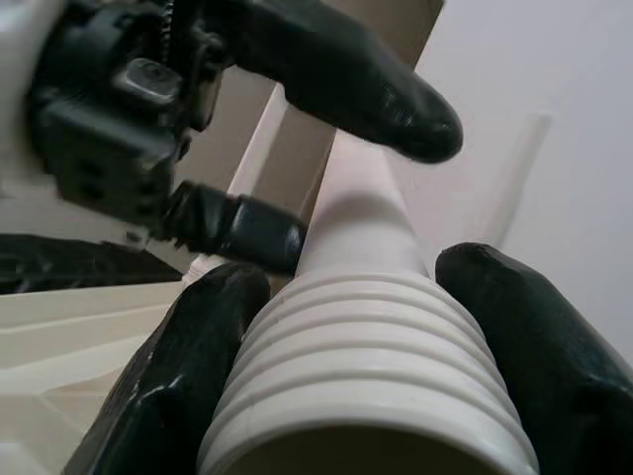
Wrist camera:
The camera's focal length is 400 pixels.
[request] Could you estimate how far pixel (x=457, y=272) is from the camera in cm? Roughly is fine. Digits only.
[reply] 9
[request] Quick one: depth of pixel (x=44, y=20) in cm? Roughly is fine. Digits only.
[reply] 8
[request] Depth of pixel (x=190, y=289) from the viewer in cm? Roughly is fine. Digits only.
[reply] 8
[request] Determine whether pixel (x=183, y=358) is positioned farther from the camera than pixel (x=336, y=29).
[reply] No.
